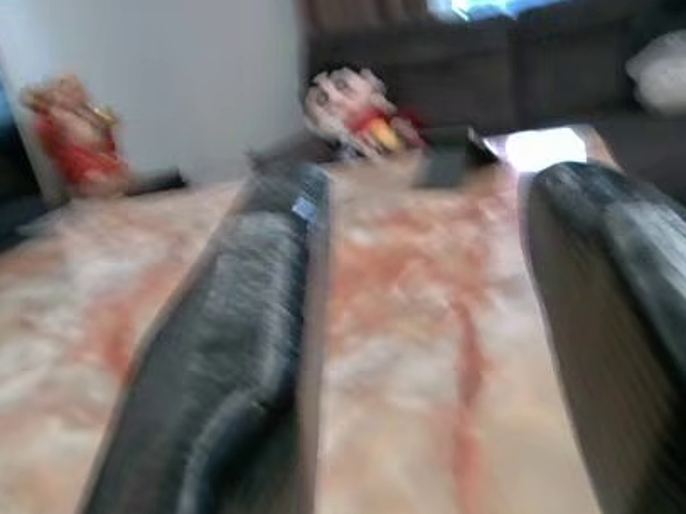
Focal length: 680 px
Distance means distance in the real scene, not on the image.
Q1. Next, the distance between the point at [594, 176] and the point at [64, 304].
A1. 74.5 cm

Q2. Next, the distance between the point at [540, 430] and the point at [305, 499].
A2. 32.8 cm

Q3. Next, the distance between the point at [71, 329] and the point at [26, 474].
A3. 24.1 cm

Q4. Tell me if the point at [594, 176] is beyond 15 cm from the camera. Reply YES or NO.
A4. NO

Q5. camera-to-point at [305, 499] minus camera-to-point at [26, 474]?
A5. -37.2 cm

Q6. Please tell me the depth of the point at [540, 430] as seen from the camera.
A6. 37.0 cm

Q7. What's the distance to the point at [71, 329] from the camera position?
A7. 66.4 cm

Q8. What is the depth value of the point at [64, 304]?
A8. 74.6 cm

